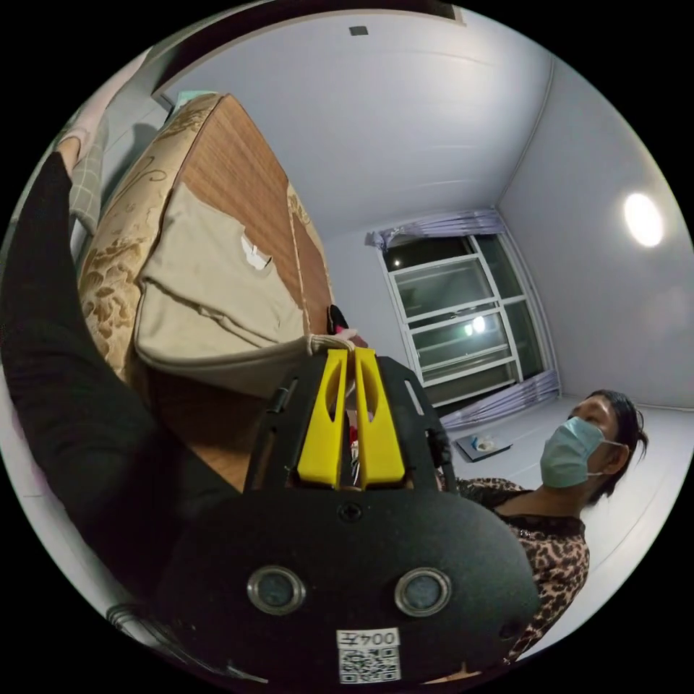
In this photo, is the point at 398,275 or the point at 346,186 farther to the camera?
the point at 398,275

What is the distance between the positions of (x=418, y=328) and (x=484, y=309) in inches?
40.38

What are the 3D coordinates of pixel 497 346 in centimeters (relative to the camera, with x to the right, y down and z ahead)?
(202.6, -9.0, 236.9)

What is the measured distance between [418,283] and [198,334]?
2.801 meters

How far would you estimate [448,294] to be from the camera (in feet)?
8.432

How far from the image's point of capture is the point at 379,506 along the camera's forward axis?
47 mm

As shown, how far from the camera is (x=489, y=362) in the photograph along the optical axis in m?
2.381

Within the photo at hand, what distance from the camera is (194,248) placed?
0.330 metres

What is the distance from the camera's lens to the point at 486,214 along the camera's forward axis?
2.299m

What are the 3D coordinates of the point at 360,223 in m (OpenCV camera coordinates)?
(0.145, -1.847, 2.575)

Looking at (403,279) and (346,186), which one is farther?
(403,279)

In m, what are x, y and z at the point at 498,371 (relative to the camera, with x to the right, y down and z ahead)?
(2.032, 0.247, 2.354)

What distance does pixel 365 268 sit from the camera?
2690 millimetres

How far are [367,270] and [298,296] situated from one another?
2.023m

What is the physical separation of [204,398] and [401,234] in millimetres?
3029

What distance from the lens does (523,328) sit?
7.487ft

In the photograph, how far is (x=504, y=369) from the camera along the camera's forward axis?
2.337 metres

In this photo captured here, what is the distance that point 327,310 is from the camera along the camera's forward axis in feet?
4.407

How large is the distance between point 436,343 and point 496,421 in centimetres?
132.0

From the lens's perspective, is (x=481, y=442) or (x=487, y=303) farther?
(x=487, y=303)

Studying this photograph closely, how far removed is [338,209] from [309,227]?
1257mm
